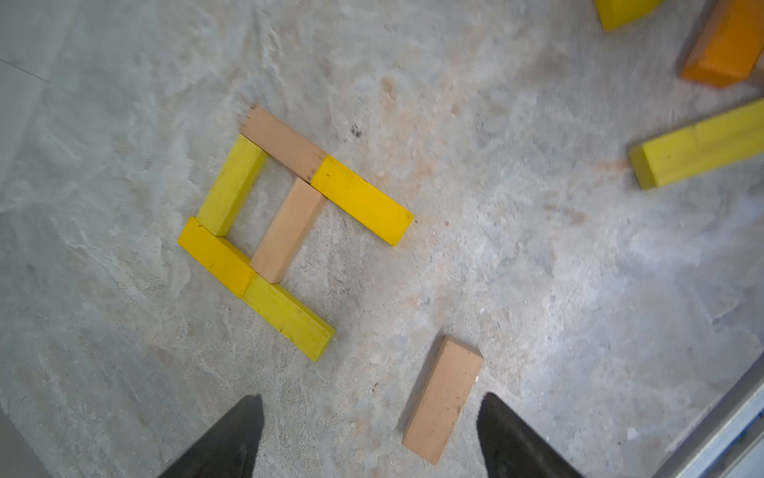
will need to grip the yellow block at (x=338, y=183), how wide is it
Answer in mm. 28 millimeters
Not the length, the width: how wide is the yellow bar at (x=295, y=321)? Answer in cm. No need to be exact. 3 centimeters
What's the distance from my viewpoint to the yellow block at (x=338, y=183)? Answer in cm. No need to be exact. 22 centimeters
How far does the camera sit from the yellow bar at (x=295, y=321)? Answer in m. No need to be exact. 0.23 meters
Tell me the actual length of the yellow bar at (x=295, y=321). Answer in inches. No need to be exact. 3 inches
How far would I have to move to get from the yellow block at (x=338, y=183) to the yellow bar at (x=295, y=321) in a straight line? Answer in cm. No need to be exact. 12 centimeters
